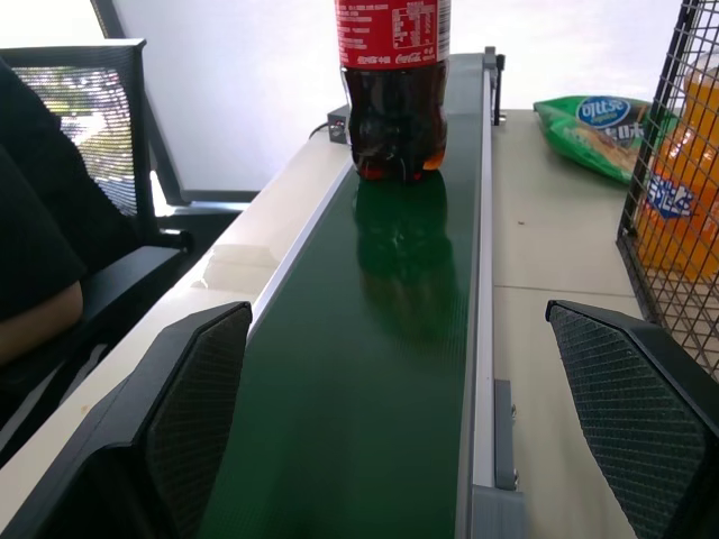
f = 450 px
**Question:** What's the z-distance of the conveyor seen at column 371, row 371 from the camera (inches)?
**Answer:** Estimated at 5.7 inches.

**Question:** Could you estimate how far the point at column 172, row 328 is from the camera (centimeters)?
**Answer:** It's roughly 7.9 centimeters from the lens.

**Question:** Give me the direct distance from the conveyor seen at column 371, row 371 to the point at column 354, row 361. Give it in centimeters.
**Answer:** Estimated: 0.7 centimeters.

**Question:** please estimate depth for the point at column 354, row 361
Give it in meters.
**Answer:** Roughly 0.147 meters.

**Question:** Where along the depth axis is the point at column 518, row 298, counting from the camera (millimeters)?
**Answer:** Approximately 278 millimeters.

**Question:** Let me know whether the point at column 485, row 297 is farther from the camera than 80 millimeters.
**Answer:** Yes

